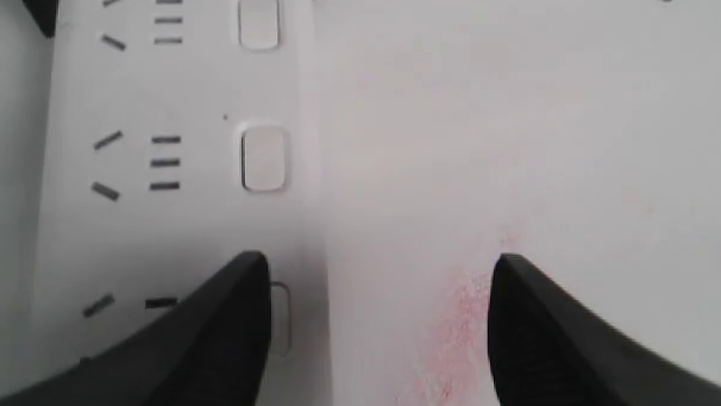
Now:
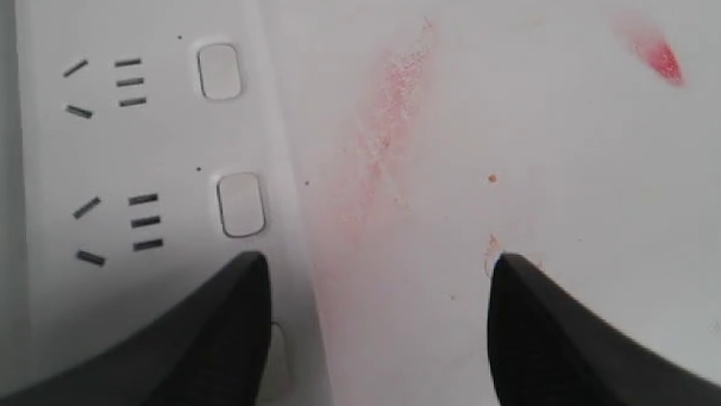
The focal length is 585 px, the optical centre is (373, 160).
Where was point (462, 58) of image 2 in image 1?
hidden
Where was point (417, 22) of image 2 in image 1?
[494, 234]
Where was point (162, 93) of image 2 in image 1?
hidden
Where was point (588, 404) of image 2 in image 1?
on the gripper
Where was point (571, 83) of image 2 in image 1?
[668, 332]
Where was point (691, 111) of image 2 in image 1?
out of view
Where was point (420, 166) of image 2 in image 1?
out of view
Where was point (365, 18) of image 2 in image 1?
[436, 224]
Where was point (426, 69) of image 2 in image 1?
hidden
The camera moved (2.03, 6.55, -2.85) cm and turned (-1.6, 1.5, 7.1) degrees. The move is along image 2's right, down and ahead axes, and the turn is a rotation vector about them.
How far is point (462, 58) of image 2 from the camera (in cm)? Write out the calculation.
Same point in image 1: hidden, so can't triangulate
Depth by eye ~ 21.6 cm
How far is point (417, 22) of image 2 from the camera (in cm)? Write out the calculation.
Same point in image 1: (494, 234)
Lens distortion: small
Corrected for the turn = (494, 234) rotated by (1.6, -1.5, -7.1) degrees = (485, 203)
Disparity in y = 203 - 22 = 181 px
Pixels from centre = 203 - 160 = 43 px
Depth = (focal length * move down - pixels from centre * move ahead) / disparity = (585 * 6.55 - 43 * (-2.85)) / 181 = (3831.75 - (-122.55)) / 181 = 3954.3 / 181 = 21.8 cm
